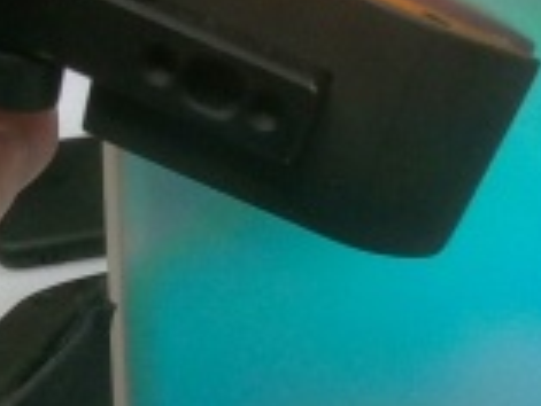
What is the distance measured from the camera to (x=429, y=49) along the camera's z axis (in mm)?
69

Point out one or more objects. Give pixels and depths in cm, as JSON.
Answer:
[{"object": "translucent blue-tinted phone case", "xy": [411, 297], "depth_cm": 7.4}]

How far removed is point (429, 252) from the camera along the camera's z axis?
7.7cm

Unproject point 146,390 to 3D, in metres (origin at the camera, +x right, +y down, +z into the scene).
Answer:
(-0.013, 0.020, 0.079)

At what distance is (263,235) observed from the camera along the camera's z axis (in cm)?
7.4

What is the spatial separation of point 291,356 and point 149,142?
26 mm

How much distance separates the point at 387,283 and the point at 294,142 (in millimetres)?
17

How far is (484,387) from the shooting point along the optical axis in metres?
0.075

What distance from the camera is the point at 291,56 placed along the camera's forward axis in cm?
7.2

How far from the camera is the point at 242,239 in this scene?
74mm

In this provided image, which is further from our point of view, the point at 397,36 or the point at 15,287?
the point at 15,287

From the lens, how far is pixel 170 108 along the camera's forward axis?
7.5 cm

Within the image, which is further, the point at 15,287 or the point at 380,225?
the point at 15,287

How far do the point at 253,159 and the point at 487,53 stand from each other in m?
0.024

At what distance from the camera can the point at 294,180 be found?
7.5cm

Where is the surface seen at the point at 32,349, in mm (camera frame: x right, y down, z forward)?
(-23, 14, 73)
